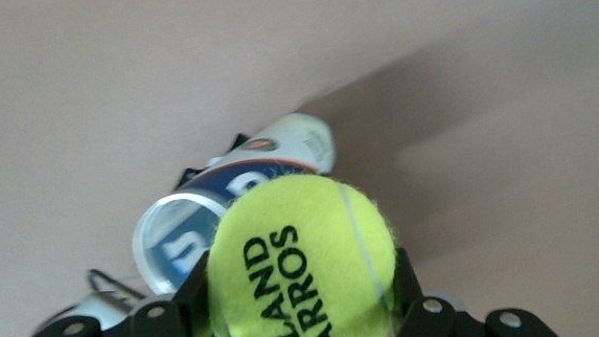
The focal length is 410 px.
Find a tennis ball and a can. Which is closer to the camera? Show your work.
Tennis ball: pixel (302, 256), depth ≈ 12.3 cm
Can: pixel (175, 231), depth ≈ 24.2 cm
Compare the depths: 12.3 < 24.2
Closer: tennis ball
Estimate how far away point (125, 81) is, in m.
0.452
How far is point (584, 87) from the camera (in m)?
0.349
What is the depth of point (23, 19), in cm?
45.9
